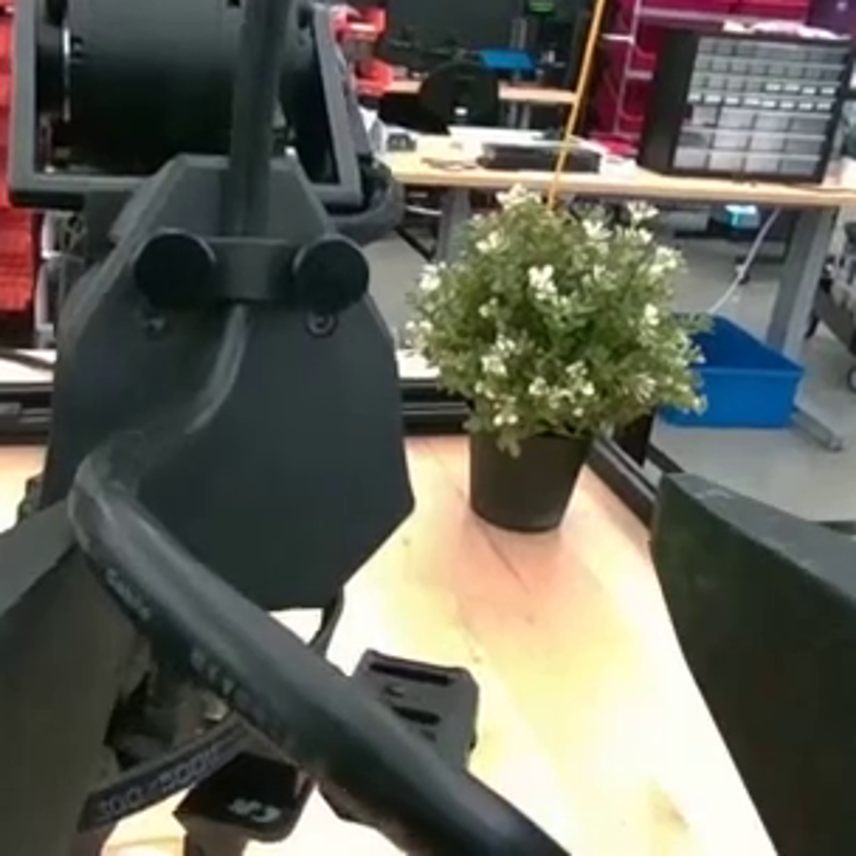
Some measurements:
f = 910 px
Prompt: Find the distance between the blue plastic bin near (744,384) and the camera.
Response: 2689 mm

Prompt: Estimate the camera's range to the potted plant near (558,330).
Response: 508 mm

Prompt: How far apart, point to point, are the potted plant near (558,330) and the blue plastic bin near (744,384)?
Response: 2473 mm

